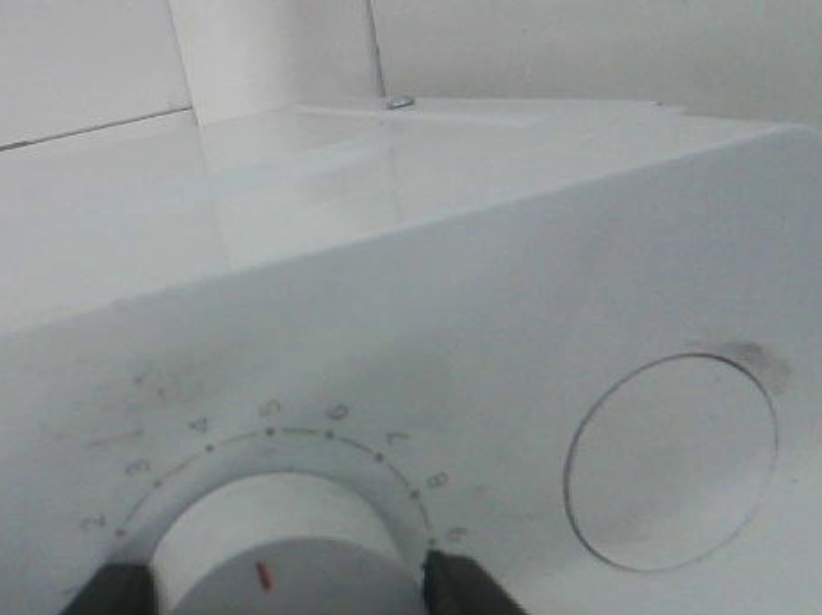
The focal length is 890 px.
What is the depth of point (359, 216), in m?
0.13
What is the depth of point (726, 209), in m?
0.12
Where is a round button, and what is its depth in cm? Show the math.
Position in the image: (673, 460)
Endpoints: (578, 536), (764, 389)
Apparent span = sqrt((764 - 578)^2 + (536 - 389)^2) = 237 px
Physical span: about 3.5 cm
Depth = focal length * physical span / apparent span = 890 * 3.5 / 237 = 13.1 cm
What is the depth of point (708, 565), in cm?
14.0
